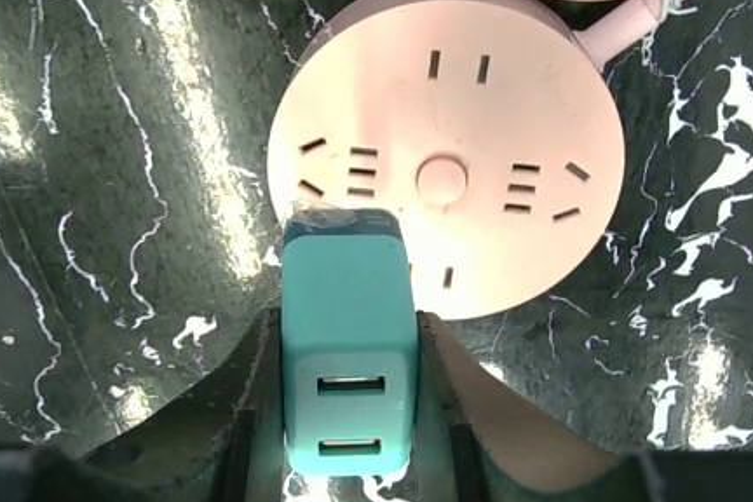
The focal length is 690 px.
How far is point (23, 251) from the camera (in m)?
0.255
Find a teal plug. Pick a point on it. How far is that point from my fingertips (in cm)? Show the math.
Where the fingertips would meet: at (352, 324), depth ≈ 14.9 cm
Teal plug: at (347, 311), depth ≈ 12.9 cm
Ahead = object depth - fingertip depth = 12.9 - 14.9 = -2.0 cm
Right of the fingertips ≈ -0.1 cm
Down from the fingertips ≈ -0.5 cm
Straight-line distance = √(ahead² + right² + down²) = √((-2.0)² + (-0.1)² + (-0.5)²) = 2.1 cm
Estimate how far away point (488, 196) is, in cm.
19.5
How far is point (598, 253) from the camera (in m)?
0.236
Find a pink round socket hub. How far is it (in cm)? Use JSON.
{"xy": [445, 105], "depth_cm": 18.2}
